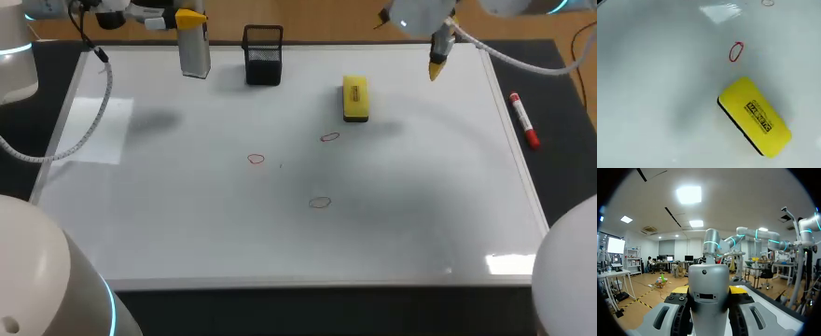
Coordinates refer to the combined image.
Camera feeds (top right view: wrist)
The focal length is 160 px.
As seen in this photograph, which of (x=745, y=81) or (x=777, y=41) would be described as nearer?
(x=745, y=81)

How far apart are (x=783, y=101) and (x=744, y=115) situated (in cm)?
8.3

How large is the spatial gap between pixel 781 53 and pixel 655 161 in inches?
10.40

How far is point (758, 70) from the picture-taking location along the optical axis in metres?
0.242

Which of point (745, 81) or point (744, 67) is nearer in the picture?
point (745, 81)

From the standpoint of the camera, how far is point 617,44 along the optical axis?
0.793 feet

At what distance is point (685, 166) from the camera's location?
0.633 ft

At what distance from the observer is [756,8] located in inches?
11.17

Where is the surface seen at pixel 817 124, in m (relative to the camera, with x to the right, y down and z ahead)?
(0.187, 0.063, 0.223)

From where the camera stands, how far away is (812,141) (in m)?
0.213

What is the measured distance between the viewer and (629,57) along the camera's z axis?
0.770 ft

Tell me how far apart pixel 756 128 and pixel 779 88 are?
8.6cm

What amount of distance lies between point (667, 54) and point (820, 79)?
0.274 m

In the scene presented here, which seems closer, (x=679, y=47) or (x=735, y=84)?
(x=735, y=84)

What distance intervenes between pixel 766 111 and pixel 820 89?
14.2cm

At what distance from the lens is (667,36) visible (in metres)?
0.249

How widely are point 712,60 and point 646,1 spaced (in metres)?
0.193

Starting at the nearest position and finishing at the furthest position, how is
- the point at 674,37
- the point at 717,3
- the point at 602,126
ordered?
the point at 602,126
the point at 674,37
the point at 717,3

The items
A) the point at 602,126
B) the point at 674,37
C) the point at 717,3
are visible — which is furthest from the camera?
the point at 717,3

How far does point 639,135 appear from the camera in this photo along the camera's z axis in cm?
20.1

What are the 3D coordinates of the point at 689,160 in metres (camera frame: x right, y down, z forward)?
(-0.030, 0.101, 0.196)

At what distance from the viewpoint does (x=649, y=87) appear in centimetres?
22.2

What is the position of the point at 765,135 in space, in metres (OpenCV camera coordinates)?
(0.071, 0.064, 0.186)
